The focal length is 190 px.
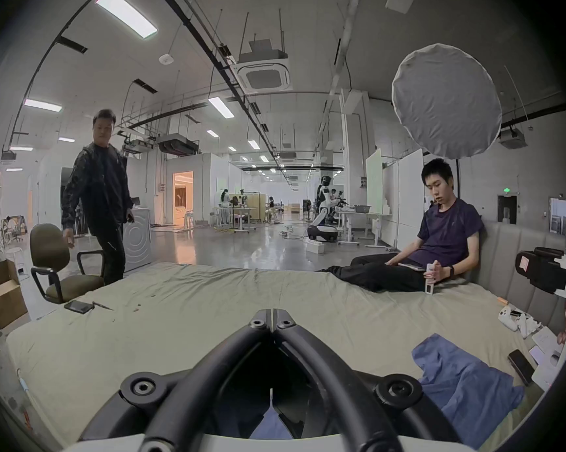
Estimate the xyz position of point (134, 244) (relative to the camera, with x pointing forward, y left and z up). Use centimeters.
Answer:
(198.1, 199.7, -24.7)

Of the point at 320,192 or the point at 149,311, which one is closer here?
the point at 149,311

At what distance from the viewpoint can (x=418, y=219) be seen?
8.261ft

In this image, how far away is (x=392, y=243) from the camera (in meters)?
3.52

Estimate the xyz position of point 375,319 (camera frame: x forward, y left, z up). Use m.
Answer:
(0.555, -0.332, -0.326)

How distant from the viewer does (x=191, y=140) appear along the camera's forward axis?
6.46 metres

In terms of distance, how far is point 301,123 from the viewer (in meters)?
7.05

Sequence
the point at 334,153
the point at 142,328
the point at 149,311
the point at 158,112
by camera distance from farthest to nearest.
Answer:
the point at 334,153 > the point at 158,112 > the point at 149,311 > the point at 142,328

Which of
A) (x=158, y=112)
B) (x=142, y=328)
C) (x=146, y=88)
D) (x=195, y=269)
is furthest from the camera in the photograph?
(x=158, y=112)

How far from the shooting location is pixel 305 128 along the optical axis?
23.859 ft

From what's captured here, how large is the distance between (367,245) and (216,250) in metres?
3.24

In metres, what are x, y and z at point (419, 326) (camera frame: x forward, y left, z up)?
(0.464, -0.468, -0.337)

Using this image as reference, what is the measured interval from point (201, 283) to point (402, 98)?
1.70m

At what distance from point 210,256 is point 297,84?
227.60 inches

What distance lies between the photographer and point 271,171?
24.375 ft

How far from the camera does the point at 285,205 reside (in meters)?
7.43

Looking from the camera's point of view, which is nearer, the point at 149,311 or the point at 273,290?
the point at 149,311

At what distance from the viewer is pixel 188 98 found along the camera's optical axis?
460.0 cm

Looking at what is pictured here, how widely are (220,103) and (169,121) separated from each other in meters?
3.62

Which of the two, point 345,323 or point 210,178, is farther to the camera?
point 210,178

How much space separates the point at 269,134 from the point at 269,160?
125.8cm

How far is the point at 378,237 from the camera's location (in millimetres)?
4174

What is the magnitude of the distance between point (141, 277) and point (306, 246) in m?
3.28
